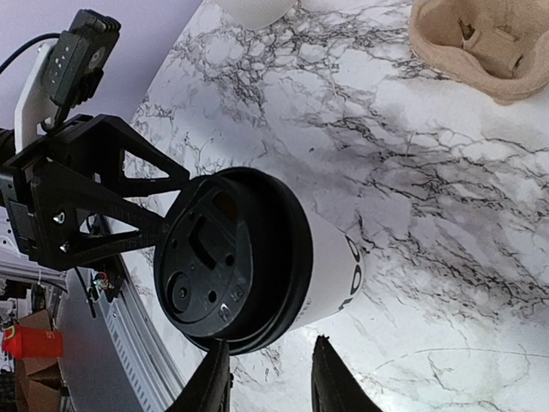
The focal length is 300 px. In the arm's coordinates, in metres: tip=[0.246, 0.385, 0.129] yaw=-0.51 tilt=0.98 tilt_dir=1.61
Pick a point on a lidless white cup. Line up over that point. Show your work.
Lidless white cup: at (256, 15)
Going straight down, the gripper lands at: (377, 323)
Offset right in the image ~ -0.085 m
Offset up in the image ~ 0.350 m
Image right, in the arm's axes = (cos(yaw), sin(yaw)) = (cos(-0.51), sin(-0.51)) = (0.873, -0.488)
Image up, in the arm's axes = (-sin(yaw), cos(yaw)) = (0.488, 0.873)
Move = offset right * image right + offset up * image up = -0.085 * (0.873, -0.488) + 0.350 * (0.488, 0.873) = (0.097, 0.347) m
New position = tip + move = (0.246, 0.385) + (0.097, 0.347) = (0.343, 0.732) m
Length of the move = sqrt(0.097**2 + 0.347**2) = 0.360 m
Lined up to begin with (within 0.02 m)? 0.360 >= 0.02, so no
